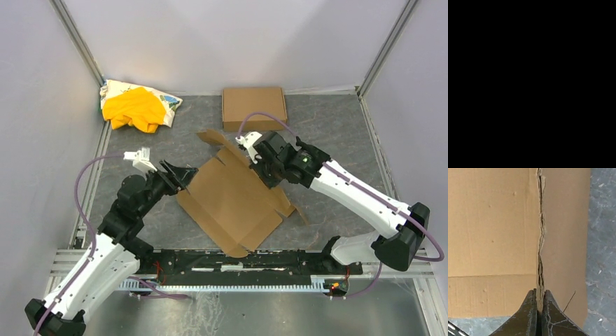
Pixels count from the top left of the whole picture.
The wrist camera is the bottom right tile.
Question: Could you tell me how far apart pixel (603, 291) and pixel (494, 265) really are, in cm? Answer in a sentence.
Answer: Going straight from pixel (603, 291) to pixel (494, 265) covers 16.6 centimeters.

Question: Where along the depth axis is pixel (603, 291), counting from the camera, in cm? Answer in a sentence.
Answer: Along the camera's viewing axis, pixel (603, 291) is 35.2 centimeters out.

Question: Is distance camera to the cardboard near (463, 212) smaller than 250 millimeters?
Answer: No.

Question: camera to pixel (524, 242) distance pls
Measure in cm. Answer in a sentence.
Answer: Looking through the camera, pixel (524, 242) is about 33.7 centimeters away.

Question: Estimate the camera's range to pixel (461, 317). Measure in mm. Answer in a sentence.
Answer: Measured from the camera, pixel (461, 317) is 346 millimeters away.

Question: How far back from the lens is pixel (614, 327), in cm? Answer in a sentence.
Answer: Pixel (614, 327) has a depth from the camera of 36.8 centimeters.

